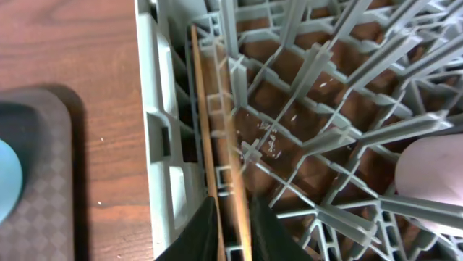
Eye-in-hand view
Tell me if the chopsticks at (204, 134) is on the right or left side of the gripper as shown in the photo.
Left
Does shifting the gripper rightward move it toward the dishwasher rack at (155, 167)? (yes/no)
No
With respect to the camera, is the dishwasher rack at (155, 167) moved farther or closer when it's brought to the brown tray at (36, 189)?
Farther
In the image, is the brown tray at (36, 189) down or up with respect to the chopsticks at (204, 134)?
Down
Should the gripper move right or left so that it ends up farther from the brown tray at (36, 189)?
Right
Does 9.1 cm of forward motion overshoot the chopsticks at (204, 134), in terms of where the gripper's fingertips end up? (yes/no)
No
